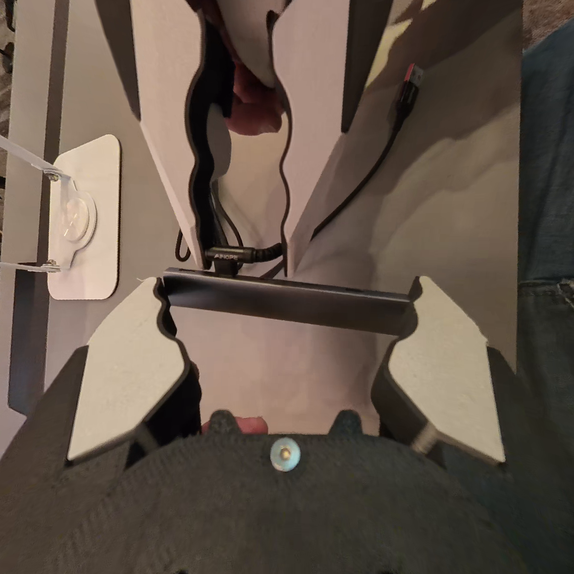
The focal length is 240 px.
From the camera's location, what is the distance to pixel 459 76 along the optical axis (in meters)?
0.175

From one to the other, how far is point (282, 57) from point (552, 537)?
138 millimetres

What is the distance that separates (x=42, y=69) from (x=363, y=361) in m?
0.690

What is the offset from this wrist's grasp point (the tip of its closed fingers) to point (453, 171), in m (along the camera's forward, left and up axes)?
(0.032, -0.120, 0.073)

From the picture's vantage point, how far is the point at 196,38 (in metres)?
0.082

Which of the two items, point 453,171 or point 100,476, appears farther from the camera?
point 453,171

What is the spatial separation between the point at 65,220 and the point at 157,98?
1.243 feet

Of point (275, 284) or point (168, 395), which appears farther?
point (275, 284)

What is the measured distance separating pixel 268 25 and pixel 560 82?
248 mm

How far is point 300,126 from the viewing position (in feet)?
0.295

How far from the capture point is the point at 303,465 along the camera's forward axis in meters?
0.047

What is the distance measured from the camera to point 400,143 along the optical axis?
0.189 meters

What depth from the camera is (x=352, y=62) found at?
81 millimetres

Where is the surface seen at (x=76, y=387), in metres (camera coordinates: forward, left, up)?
(0.066, 0.058, -0.027)

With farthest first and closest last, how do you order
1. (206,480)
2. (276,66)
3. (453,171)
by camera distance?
(453,171), (276,66), (206,480)

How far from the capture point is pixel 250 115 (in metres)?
0.140

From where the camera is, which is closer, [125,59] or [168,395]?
[168,395]

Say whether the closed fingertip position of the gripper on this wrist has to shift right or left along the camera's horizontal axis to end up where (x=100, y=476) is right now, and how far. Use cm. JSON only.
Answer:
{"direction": "left", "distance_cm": 3.9}

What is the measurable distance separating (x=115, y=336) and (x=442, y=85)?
0.851 feet

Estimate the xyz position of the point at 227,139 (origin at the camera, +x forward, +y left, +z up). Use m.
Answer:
(0.134, 0.033, 0.082)

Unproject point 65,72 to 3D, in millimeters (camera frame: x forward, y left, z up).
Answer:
(387, 356, 344)

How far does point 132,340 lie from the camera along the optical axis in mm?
80

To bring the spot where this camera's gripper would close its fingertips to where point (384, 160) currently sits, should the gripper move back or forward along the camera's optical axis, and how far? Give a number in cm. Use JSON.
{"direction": "forward", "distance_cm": 5.0}

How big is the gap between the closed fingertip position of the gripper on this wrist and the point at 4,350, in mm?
606

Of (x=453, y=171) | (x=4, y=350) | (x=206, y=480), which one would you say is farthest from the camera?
(x=4, y=350)

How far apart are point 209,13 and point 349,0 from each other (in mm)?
58

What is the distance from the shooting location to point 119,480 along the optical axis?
0.150 ft
